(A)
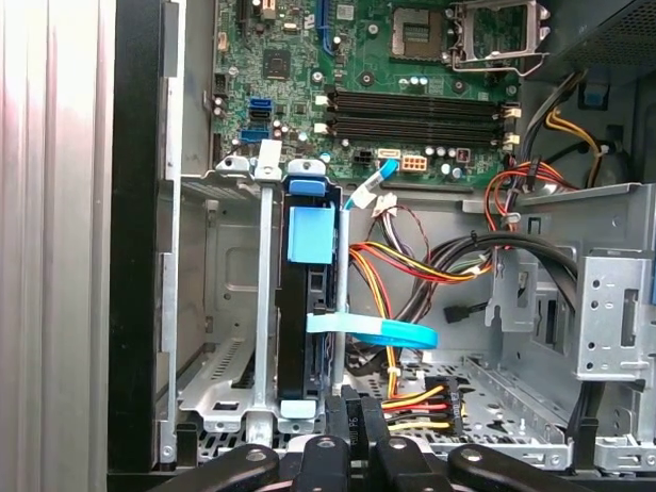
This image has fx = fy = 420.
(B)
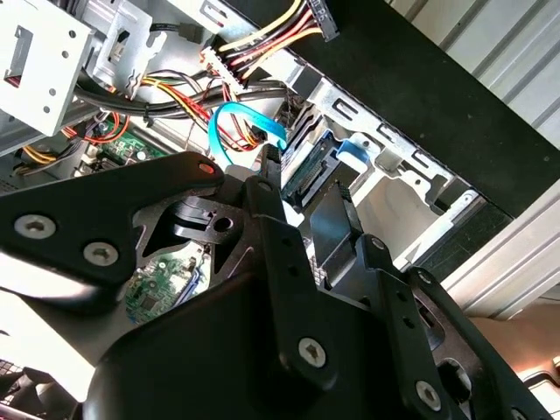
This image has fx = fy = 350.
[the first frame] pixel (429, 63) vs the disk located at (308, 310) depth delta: 5.3 inches
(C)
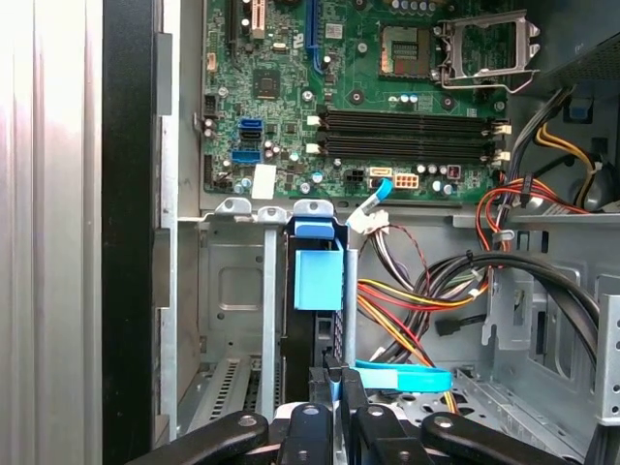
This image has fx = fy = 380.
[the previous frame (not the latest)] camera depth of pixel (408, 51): 5.5 inches
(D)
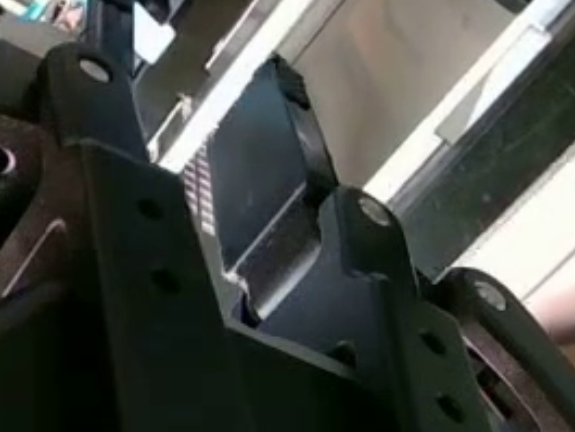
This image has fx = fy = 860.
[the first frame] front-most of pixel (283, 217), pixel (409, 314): pixel (283, 217)
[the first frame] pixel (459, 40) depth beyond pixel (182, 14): 5.8 inches
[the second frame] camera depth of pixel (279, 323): 2.7 inches
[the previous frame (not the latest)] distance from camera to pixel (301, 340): 6.8 inches
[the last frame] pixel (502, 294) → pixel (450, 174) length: 2.8 inches
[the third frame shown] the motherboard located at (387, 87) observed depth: 12.1 inches
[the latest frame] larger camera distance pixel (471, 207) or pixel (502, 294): pixel (471, 207)
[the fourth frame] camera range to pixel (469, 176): 7.9 inches
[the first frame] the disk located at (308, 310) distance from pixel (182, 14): 5.7 inches
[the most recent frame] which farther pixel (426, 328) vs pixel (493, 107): pixel (493, 107)
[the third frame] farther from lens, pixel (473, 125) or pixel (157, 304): pixel (473, 125)
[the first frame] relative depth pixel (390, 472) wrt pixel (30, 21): -9.7 inches
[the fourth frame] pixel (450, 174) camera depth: 7.9 inches
